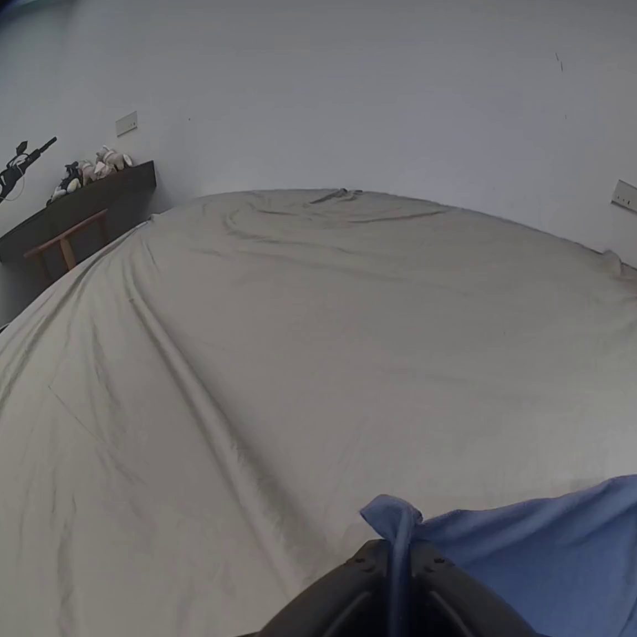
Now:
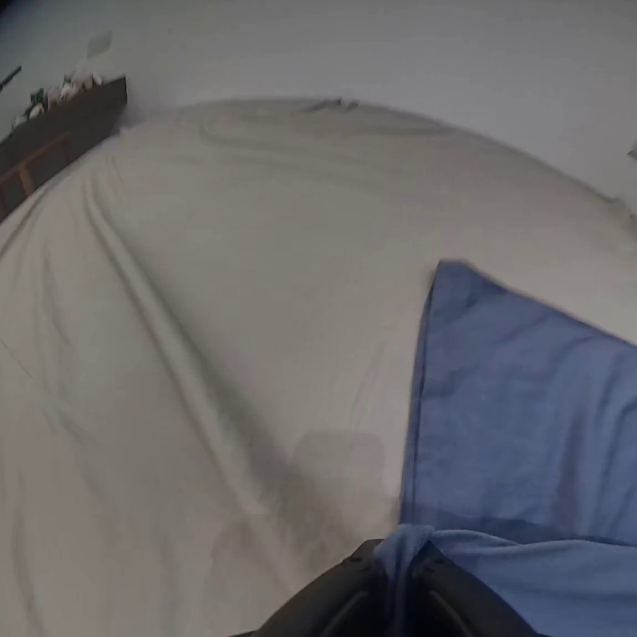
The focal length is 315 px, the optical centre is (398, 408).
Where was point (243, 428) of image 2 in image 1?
[277, 463]
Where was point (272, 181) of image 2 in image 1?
[296, 277]
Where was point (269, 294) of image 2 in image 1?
[297, 369]
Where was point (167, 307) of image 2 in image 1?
[219, 378]
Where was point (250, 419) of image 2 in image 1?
[283, 457]
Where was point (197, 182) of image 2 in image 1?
[235, 277]
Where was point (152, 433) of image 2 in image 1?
[208, 464]
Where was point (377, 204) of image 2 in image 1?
[381, 293]
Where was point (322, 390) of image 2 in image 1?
[337, 437]
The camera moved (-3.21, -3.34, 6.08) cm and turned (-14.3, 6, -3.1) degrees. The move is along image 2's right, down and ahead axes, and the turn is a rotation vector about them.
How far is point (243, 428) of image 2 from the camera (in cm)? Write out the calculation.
In image 1: (277, 463)
Lens distortion: too large to triangulate
Depth ≈ 17.3 cm
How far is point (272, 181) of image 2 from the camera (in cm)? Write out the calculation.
In image 1: (296, 277)
Lens distortion: too large to triangulate
Depth ≈ 32.1 cm
